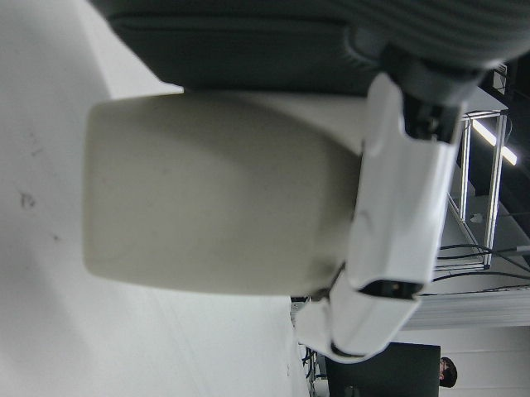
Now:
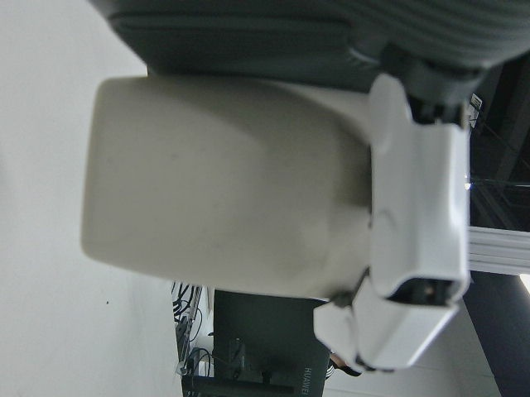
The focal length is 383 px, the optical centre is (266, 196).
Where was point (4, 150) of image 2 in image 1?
[247, 357]
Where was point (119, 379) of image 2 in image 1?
out of view
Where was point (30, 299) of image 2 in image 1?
out of view
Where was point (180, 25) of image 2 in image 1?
on the gripper
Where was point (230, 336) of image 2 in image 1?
[345, 385]
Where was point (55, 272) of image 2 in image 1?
out of view
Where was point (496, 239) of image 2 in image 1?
out of view
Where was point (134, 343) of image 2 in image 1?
out of view
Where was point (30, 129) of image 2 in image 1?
[251, 331]
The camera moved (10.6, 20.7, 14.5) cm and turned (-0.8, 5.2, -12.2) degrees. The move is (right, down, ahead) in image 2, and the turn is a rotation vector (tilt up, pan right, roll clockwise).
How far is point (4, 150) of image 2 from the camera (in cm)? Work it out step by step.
Match in image 1: (247, 357)
Lens distortion: small
With the camera's turn undone = (247, 357) rotated by (0.8, -5.2, 12.2) degrees = (179, 341)
Shift in y = 341 − 150 = 191 px
Pixels from centre = 341 − 196 = 145 px
Depth = (focal length × move down − pixels from centre × move ahead) ÷ shift = (383 × 20.7 − 145 × 14.5) ÷ 191 = (7928.1 − 2102.5) ÷ 191 = 5825.6 ÷ 191 = 30.5 cm
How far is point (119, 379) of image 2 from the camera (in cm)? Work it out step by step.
Match in image 1: out of view, so can't triangulate
Estimated depth ≈ 54.5 cm
